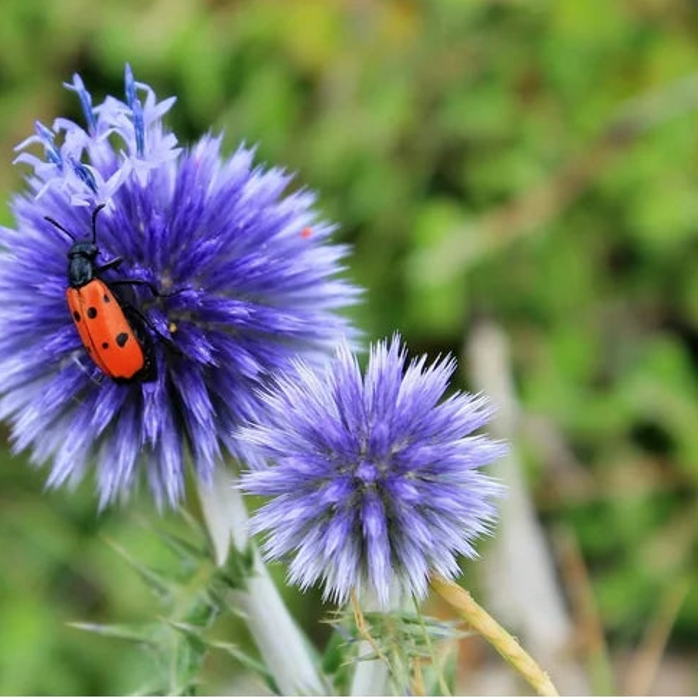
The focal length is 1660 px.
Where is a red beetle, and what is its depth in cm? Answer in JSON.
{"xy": [107, 313], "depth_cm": 15.3}
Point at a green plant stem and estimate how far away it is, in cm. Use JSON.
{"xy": [261, 594], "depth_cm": 16.7}
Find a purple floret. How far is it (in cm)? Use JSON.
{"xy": [176, 247], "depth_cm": 16.6}
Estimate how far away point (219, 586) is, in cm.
16.6
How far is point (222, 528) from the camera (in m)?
0.166
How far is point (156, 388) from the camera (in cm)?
16.2
